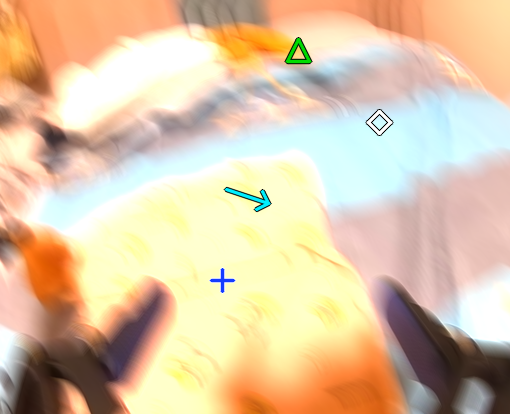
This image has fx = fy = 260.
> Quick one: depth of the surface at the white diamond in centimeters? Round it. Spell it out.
forty-one centimetres
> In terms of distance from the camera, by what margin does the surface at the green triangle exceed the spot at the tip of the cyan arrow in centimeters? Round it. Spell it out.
thirty-seven centimetres
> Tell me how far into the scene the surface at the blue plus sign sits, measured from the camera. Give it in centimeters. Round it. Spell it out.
twenty-seven centimetres
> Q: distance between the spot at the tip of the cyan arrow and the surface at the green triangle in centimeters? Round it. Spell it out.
sixty-four centimetres
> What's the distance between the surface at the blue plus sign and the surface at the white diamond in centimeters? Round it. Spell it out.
thirty-eight centimetres
